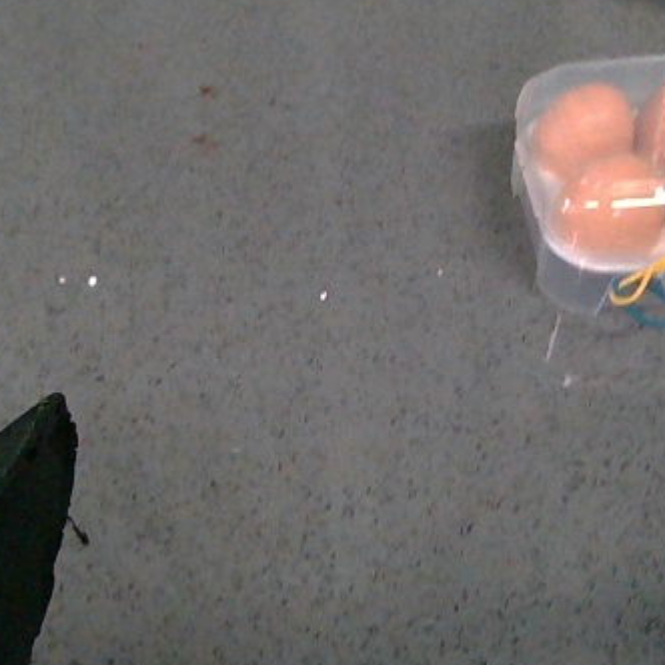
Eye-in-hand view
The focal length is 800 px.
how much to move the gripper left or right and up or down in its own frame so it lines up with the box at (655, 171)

Right: 11.8 centimeters, then down: 5.3 centimeters

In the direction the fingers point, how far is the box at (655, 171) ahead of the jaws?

20.2 centimeters

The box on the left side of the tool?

Nope

